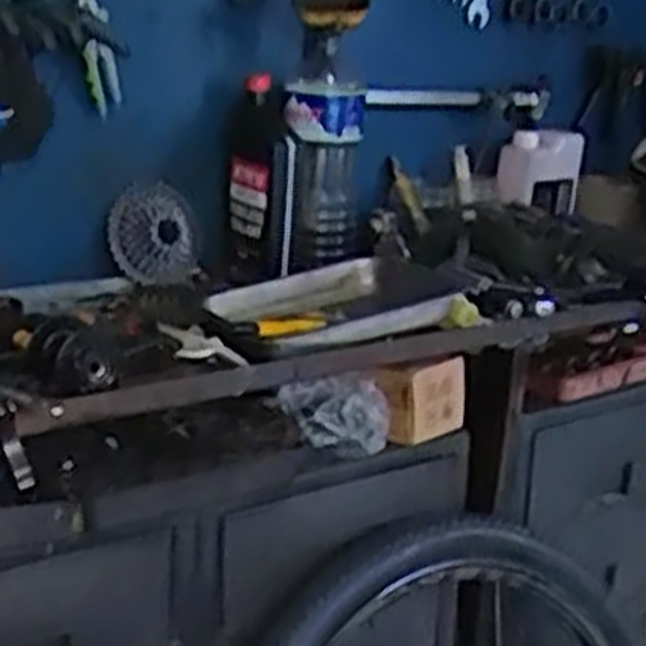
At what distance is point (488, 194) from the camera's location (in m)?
1.615

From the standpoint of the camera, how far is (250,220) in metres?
1.440

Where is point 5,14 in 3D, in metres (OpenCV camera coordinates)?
(-0.321, -0.311, 1.118)

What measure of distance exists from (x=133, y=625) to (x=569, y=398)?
2.061 ft

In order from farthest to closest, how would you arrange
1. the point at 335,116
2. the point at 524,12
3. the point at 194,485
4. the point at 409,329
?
the point at 524,12
the point at 335,116
the point at 409,329
the point at 194,485

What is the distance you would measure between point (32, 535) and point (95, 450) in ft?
0.571

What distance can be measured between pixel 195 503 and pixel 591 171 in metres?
1.212

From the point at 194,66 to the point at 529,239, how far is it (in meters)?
0.485

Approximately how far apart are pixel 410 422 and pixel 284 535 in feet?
0.651

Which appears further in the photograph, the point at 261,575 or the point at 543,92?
the point at 543,92

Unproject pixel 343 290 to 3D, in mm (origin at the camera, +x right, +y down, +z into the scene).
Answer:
(23, -37, 1287)

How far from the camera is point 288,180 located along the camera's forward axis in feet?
4.626

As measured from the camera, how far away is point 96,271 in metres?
1.376

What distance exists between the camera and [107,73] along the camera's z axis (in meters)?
1.295

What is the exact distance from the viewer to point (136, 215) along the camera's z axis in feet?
4.515

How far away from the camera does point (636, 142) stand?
5.999 feet

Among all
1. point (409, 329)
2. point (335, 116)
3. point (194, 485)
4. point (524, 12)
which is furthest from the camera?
point (524, 12)

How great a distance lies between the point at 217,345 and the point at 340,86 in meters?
0.450

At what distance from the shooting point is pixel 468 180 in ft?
5.309

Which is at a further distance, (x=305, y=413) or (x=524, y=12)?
(x=524, y=12)

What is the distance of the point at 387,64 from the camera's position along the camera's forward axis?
1629mm

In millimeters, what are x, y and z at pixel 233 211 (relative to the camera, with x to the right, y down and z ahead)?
(-118, -145, 1451)

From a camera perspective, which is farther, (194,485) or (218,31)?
(218,31)
